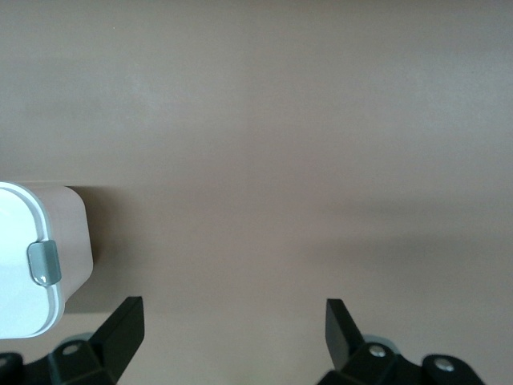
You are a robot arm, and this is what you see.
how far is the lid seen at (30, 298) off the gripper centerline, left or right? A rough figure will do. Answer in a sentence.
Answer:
It comes to 0.32 meters left.
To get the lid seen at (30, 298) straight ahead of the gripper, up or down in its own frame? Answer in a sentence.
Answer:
Go down.
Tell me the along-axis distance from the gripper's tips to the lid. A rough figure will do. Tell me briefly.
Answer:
0.27 meters or so.
